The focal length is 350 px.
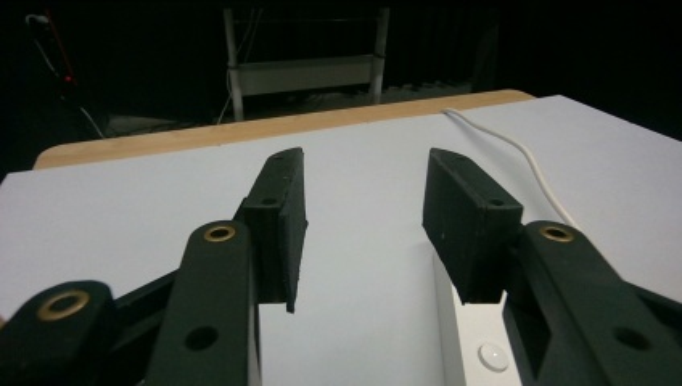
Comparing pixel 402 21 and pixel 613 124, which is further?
pixel 402 21

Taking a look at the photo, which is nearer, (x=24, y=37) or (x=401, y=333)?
(x=401, y=333)

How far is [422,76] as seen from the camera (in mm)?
2518

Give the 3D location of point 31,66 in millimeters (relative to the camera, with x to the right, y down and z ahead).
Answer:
(-1011, -413, 1132)

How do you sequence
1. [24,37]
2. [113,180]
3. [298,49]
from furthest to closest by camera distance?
[298,49], [24,37], [113,180]

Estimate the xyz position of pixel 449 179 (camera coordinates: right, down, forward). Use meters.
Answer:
(0.030, -0.004, 0.096)

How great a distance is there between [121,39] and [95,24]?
10.8 cm

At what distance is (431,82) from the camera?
2566 mm

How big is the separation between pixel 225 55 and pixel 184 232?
68.07 inches

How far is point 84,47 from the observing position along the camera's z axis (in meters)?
1.620

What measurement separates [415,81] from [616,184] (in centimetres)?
228.9

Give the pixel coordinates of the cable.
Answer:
[531, 166]

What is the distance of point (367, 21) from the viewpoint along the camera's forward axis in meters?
2.110

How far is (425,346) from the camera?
0.720ft

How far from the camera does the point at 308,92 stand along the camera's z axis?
2108 millimetres

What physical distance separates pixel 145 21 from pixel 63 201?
1676 mm

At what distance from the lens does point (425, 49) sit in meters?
2.404

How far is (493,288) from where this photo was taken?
0.086 meters
